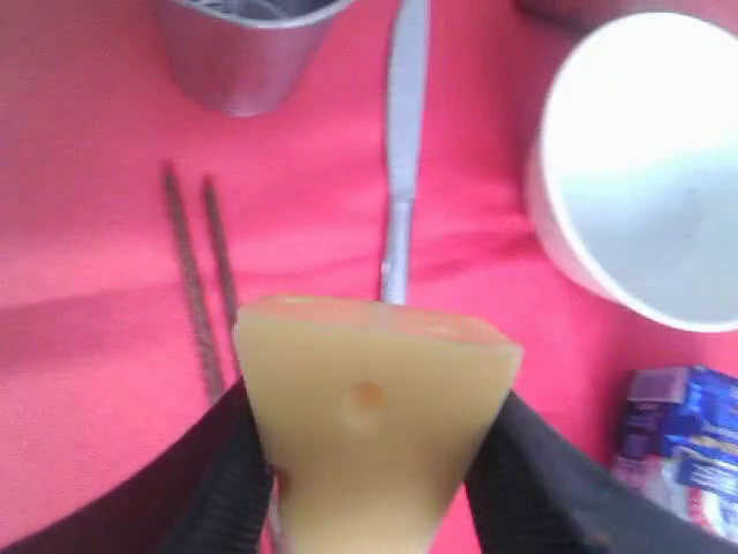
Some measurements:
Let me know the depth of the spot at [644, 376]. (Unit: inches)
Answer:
9.6 inches
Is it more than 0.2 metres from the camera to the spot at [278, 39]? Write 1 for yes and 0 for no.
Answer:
0
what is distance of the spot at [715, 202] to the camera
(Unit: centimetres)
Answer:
26.2 centimetres
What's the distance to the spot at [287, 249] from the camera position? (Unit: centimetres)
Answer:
22.5 centimetres
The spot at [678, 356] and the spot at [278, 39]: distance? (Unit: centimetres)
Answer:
22.2 centimetres
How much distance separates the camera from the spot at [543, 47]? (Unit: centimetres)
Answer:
27.5 centimetres
